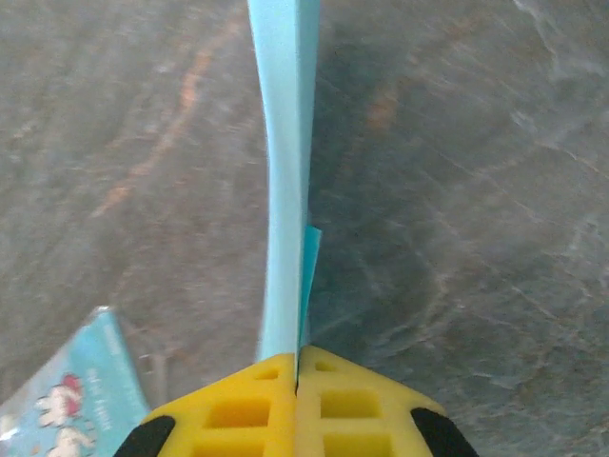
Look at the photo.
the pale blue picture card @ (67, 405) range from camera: 22 cm
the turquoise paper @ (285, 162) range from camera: 17 cm
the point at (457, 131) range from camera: 14 cm
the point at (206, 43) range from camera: 21 cm
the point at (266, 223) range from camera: 18 cm
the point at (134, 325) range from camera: 21 cm
